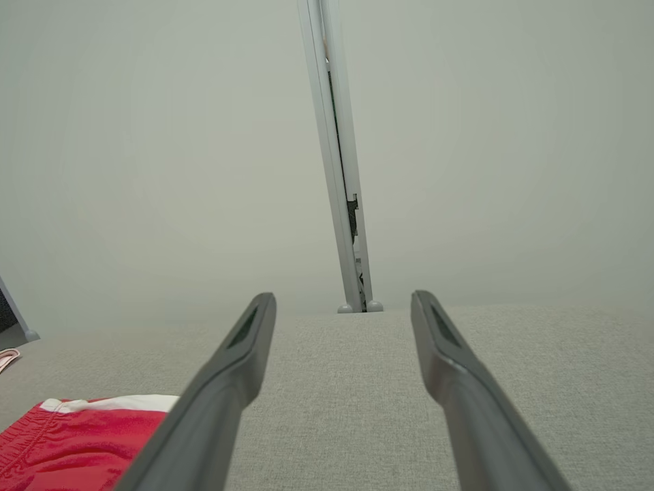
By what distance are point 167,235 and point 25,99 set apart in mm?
427

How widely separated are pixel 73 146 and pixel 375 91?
0.68 meters

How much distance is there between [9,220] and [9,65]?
1.236 feet

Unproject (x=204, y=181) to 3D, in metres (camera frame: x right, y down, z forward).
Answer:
(-0.270, -0.142, 0.751)

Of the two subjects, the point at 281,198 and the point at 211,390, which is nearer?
the point at 211,390

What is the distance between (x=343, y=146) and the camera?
2.258 feet

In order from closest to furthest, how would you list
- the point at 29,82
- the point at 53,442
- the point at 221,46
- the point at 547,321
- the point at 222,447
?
the point at 222,447, the point at 53,442, the point at 547,321, the point at 221,46, the point at 29,82

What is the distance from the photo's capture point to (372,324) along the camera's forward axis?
467 millimetres

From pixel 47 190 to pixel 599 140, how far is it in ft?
3.93

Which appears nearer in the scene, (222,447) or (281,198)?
(222,447)

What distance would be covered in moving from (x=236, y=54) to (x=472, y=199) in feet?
1.79

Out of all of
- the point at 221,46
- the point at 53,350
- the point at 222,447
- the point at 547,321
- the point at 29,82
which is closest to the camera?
the point at 222,447

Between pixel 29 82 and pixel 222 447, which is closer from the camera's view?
pixel 222 447

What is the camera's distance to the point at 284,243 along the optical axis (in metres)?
0.77

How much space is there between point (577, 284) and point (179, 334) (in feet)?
2.57

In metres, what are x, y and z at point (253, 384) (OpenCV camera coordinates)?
(-0.018, 0.035, 0.085)

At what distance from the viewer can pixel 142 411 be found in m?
0.30

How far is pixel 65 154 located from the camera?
775mm

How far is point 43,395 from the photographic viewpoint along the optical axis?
41.7 cm

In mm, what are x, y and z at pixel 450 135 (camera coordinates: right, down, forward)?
(239, -213, 640)

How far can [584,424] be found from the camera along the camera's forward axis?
261mm

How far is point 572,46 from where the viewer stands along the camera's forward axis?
1.797ft

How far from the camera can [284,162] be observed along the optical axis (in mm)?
710
